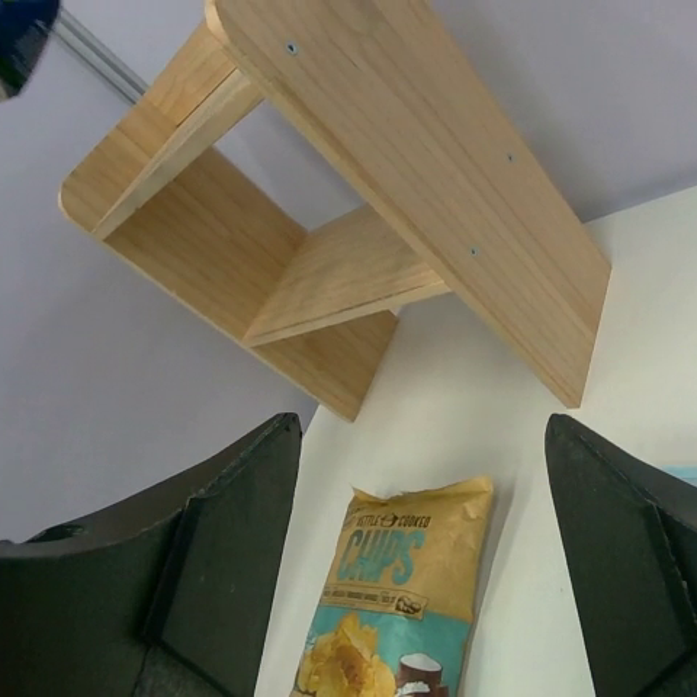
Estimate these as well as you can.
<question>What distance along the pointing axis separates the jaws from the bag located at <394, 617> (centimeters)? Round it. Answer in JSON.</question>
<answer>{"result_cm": 6}</answer>
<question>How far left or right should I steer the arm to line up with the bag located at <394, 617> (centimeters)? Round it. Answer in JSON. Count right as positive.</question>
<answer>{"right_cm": -3}</answer>
